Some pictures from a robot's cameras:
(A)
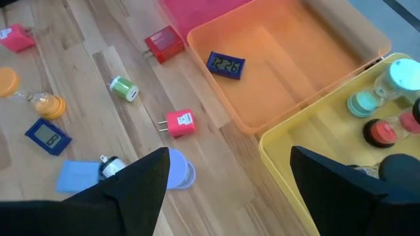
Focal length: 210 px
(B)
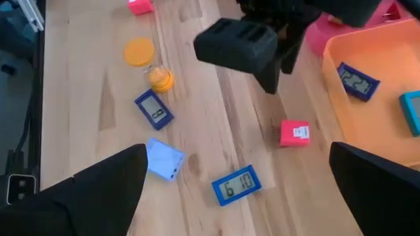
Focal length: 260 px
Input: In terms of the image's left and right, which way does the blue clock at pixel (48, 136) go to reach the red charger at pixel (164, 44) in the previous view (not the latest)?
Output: right
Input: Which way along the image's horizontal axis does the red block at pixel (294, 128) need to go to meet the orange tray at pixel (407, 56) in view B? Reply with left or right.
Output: right
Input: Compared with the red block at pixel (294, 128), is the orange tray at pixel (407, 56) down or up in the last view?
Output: up
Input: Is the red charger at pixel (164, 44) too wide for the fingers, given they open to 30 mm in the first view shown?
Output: yes
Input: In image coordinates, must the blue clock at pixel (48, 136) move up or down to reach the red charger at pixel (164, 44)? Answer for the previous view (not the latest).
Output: up
